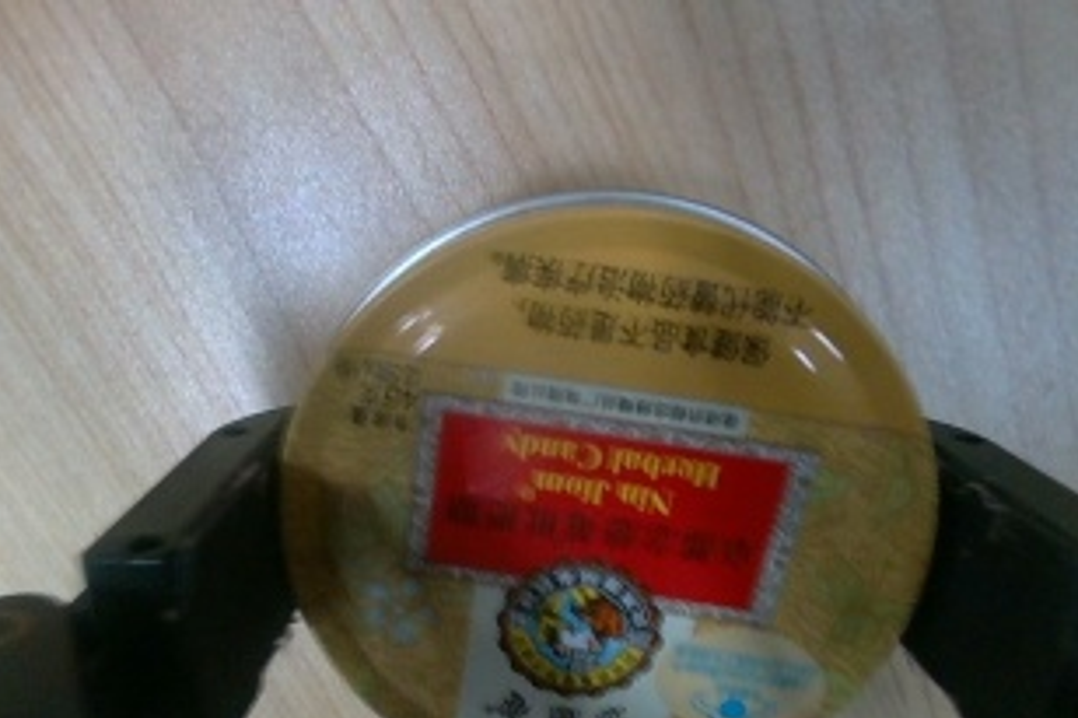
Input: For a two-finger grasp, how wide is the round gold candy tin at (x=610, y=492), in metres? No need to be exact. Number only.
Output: 0.06
